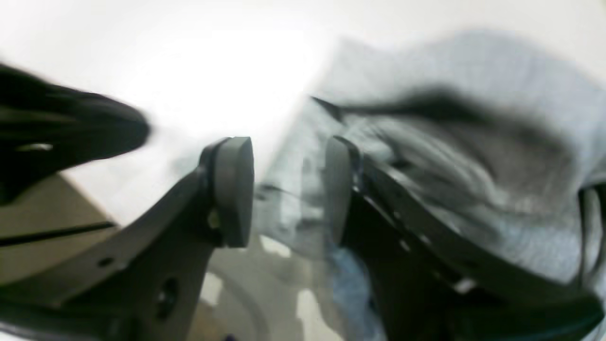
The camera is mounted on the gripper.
estimated depth of point x=303, y=168 (millimeters)	188
point x=415, y=130 camera distance (millimeters)	170
depth at point x=306, y=291 (millimeters)	195
more distant: point x=85, y=85 or point x=451, y=207	point x=85, y=85
point x=312, y=67 depth estimate (millimeters)	194
